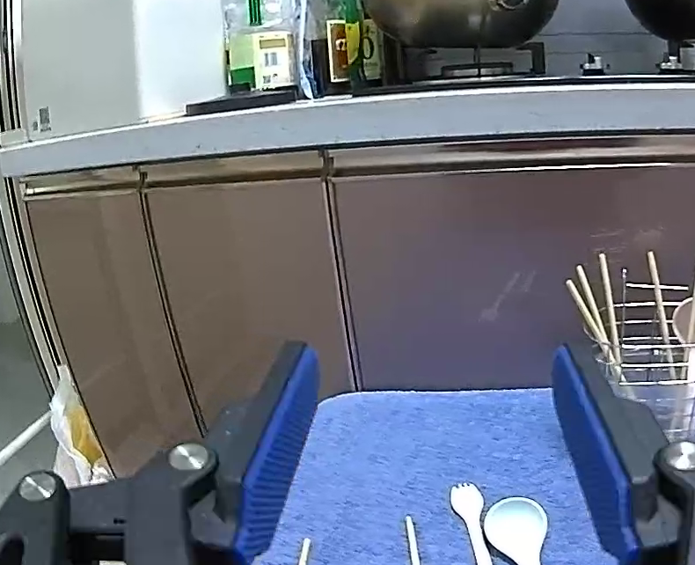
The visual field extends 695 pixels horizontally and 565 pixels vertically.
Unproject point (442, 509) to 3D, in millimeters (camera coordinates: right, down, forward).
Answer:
(78, 206, 453)

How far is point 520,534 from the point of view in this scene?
15.30 inches

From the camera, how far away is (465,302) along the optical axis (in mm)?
587

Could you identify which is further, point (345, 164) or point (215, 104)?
point (215, 104)

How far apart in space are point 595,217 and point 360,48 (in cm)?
58.4

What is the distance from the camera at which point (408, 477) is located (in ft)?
1.64

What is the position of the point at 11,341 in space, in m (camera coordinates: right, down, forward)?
(-0.714, 0.145, 0.982)

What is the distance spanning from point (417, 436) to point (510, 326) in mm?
160

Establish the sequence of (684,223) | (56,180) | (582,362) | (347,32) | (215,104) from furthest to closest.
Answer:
(347,32)
(56,180)
(215,104)
(684,223)
(582,362)

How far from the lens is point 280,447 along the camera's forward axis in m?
0.10

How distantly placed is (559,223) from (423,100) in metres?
0.19

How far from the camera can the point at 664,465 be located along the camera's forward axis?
0.233 ft

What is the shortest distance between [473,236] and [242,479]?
502mm

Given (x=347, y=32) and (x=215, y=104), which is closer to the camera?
(x=215, y=104)

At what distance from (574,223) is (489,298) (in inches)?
4.90

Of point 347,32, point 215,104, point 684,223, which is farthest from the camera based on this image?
point 347,32

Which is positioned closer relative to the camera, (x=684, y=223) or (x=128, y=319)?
(x=684, y=223)

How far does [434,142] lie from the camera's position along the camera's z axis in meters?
0.53

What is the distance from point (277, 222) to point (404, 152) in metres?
0.17

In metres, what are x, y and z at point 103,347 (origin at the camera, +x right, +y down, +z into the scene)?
(-0.386, 0.110, 0.789)

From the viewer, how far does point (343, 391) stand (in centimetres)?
67.9

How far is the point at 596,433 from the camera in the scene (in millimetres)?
84

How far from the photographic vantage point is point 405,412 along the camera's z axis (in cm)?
60.1
